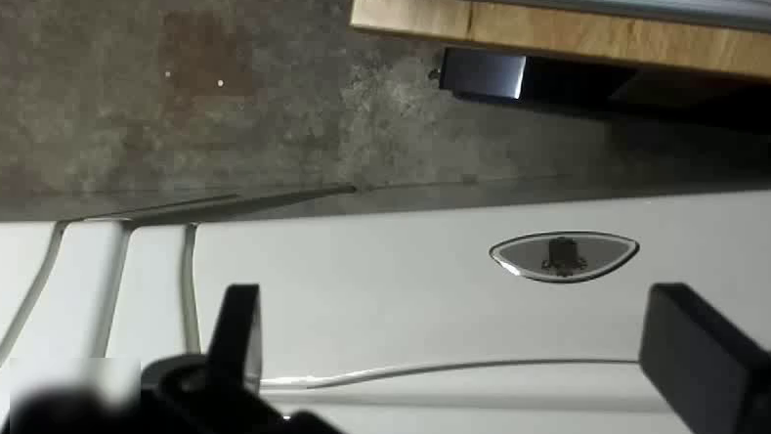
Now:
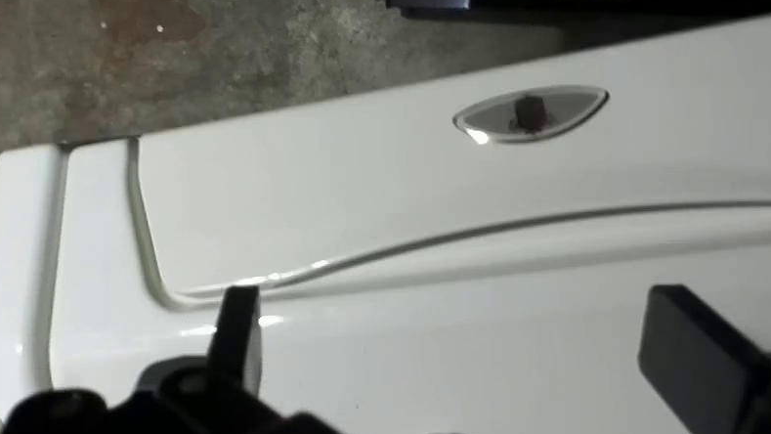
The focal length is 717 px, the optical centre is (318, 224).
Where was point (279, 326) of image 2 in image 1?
hidden
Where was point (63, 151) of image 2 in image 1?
[125, 228]
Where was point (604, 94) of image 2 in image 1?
[634, 246]
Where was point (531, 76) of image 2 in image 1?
[567, 217]
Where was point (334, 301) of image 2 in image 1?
[362, 410]
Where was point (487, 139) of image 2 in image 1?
[519, 274]
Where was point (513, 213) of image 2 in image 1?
[539, 349]
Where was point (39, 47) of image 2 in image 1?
[105, 88]
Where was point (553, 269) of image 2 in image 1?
[572, 408]
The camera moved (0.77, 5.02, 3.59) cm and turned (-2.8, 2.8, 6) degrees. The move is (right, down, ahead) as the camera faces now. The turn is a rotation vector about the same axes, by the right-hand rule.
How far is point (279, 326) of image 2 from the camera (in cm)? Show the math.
In image 1: hidden, so can't triangulate
Estimated depth ≈ 45.9 cm
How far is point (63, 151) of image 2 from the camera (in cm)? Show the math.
In image 1: (125, 228)
Lens distortion: small
Corrected for the turn = (125, 228) rotated by (2.8, -2.8, -6) degrees = (87, 215)
Disparity in y = 215 − 151 = 64 px
Pixels from centre = 215 − 224 = -9 px
Depth = (focal length × move down − pixels from centre × move ahead) ÷ disparity = (717 × 5.02 − (-9) × 3.59) ÷ 64 = (3599.34 − (-32.31)) ÷ 64 = 3631.65 ÷ 64 = 56.7 cm
